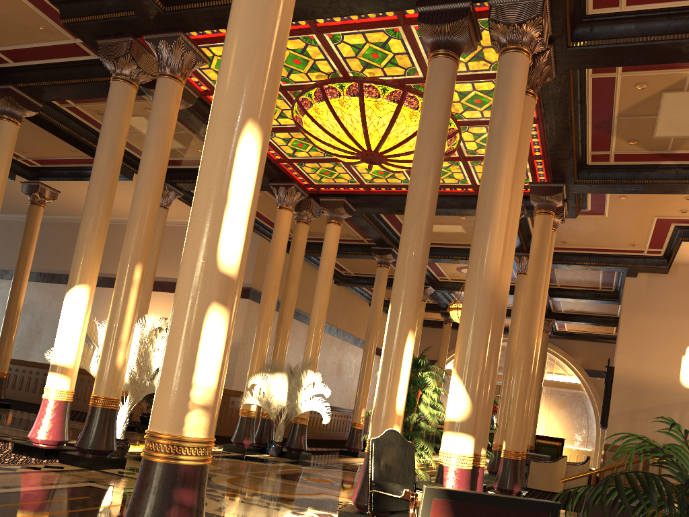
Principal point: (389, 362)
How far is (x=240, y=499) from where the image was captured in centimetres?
676

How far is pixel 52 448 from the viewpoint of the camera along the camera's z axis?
772 centimetres

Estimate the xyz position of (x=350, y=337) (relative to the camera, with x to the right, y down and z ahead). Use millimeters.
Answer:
(-1657, -1042, 24218)

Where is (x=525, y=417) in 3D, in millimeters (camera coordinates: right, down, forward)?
(2471, 997, 10624)

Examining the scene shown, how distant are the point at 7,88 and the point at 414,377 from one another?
910 centimetres

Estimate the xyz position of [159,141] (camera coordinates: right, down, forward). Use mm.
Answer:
(-3187, -3012, 7949)

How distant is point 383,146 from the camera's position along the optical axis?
32.2 feet

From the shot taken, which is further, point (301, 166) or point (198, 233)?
point (301, 166)

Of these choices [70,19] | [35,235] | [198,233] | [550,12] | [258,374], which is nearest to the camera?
[198,233]

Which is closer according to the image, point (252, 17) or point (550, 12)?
point (252, 17)

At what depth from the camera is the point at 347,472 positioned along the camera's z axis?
11637mm

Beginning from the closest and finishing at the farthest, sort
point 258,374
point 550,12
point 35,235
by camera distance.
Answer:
point 550,12
point 258,374
point 35,235

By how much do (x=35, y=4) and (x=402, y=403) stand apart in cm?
781

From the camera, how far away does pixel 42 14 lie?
27.7ft

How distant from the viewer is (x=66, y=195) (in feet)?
57.1

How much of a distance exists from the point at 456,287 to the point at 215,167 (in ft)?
57.9

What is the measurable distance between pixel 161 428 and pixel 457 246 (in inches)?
558

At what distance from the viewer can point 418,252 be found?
21.3 feet

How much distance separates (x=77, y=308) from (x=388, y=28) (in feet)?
18.3

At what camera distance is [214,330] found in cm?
317

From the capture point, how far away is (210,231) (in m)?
3.17

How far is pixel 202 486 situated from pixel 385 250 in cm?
1378

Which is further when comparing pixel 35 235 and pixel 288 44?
pixel 35 235
